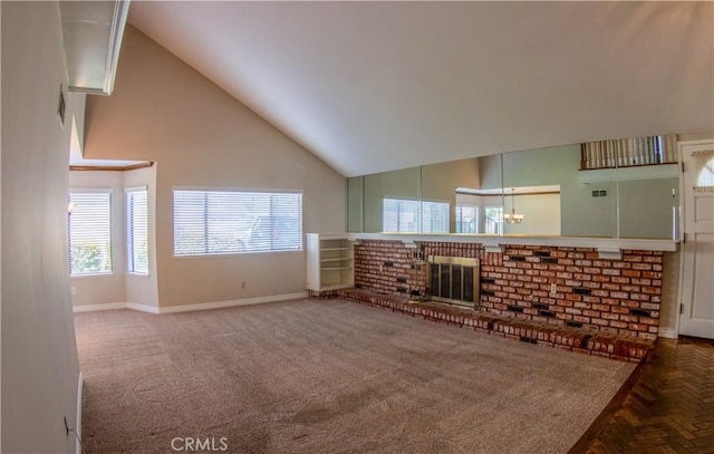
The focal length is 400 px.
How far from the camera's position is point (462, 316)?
5.54 meters

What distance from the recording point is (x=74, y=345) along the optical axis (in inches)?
120

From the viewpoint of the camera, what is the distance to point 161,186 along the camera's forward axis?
6.36m

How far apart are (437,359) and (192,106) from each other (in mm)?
5431

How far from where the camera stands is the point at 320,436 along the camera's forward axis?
272 cm

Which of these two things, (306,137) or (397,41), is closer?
(397,41)

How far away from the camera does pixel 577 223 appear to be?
479cm

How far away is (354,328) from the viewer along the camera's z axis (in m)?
5.47

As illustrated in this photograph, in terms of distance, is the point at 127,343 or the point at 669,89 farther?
the point at 127,343

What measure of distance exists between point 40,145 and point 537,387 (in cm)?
378

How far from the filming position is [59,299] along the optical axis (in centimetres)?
215

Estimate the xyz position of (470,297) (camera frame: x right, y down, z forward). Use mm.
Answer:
(1696, 1053, 6027)

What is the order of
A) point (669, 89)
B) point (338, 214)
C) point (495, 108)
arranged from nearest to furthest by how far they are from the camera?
point (669, 89)
point (495, 108)
point (338, 214)

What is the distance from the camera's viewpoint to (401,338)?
500cm

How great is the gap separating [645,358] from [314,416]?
3.26 meters

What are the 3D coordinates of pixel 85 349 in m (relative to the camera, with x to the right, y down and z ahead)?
(-3.12, 1.41, 4.62)

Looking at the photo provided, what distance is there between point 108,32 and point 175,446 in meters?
2.55

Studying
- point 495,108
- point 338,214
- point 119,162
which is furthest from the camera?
point 338,214

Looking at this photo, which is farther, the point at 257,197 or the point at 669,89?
the point at 257,197

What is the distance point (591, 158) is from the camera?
4645mm

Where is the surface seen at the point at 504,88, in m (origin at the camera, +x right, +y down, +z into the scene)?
(1.58, -1.48, 4.30)

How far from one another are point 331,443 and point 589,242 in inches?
145

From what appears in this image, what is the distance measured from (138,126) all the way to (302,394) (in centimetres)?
497
